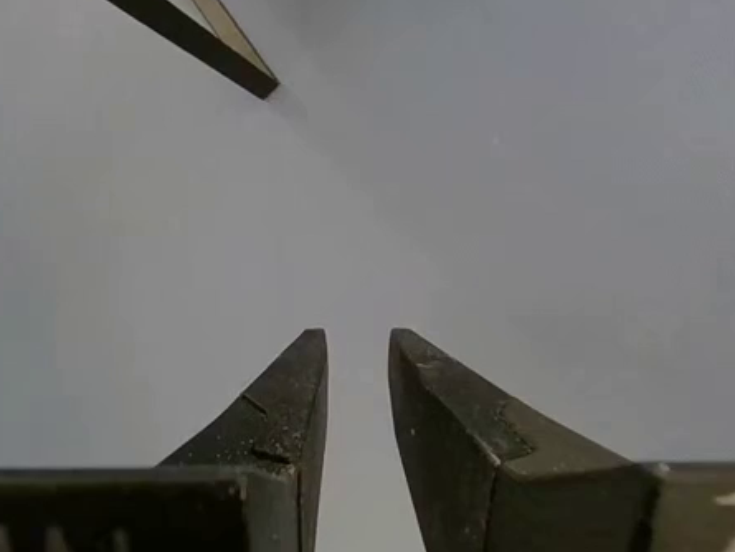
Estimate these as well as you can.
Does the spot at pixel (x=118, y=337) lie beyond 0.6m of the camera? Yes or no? No.
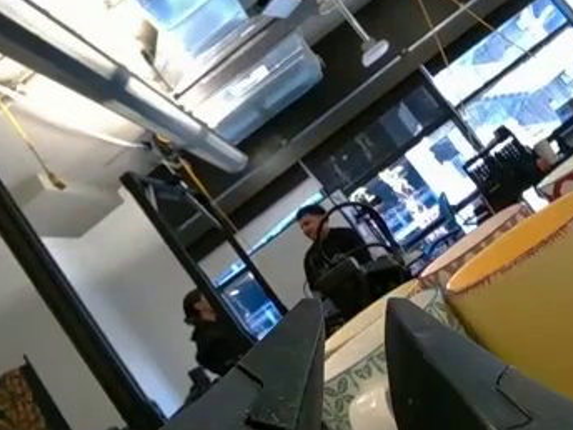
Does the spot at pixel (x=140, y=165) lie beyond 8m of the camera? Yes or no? No.
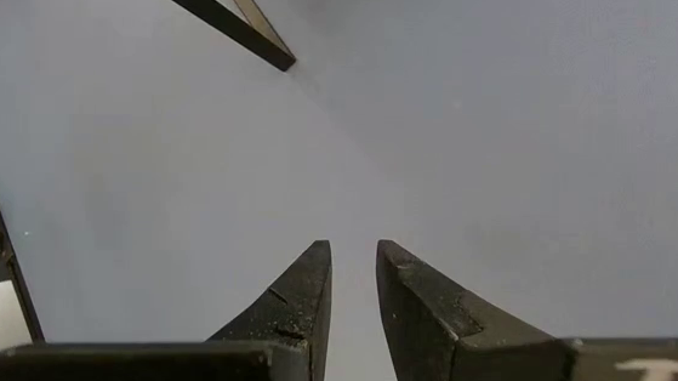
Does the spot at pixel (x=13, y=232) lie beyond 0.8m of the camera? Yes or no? No.
